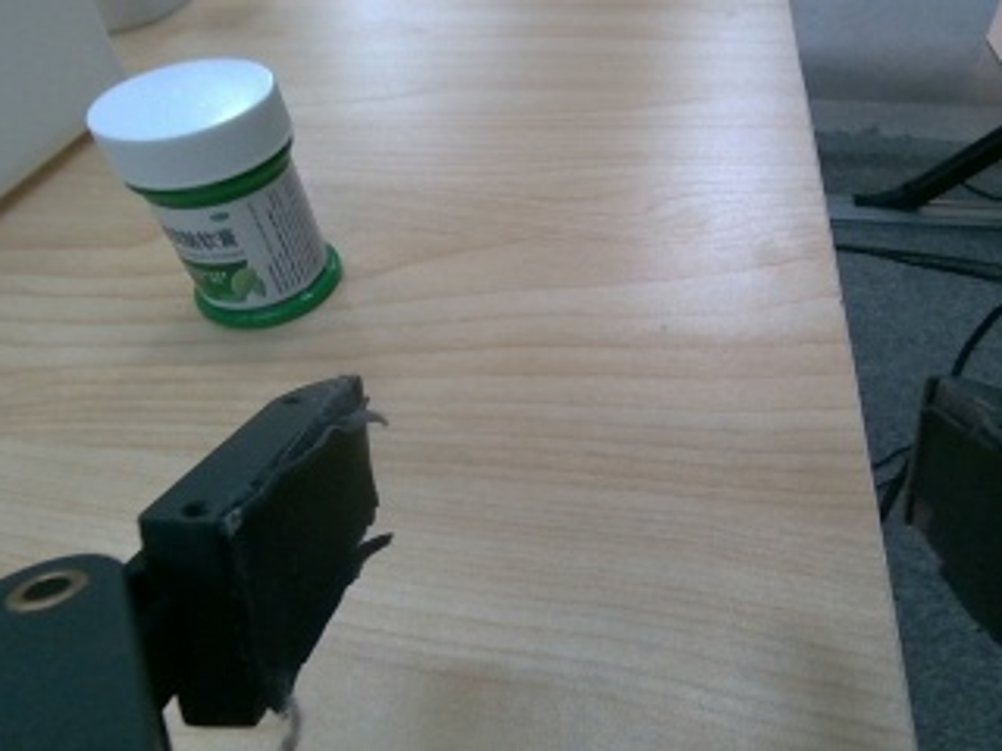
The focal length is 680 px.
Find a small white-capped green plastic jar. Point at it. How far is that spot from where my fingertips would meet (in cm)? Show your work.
Where the fingertips would meet: at (638, 414), depth ≈ 11.2 cm
Small white-capped green plastic jar: at (192, 120), depth ≈ 14.3 cm
Ahead = object depth - fingertip depth = 14.3 - 11.2 = 3.1 cm
Right of the fingertips ≈ -9.2 cm
Down from the fingertips ≈ -6.1 cm
Distance = √(ahead² + right² + down²) = √(3.1² + (-9.2)² + (-6.1)²) = 11.5 cm
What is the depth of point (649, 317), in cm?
17.2
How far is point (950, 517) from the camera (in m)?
0.084
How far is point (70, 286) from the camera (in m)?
0.193
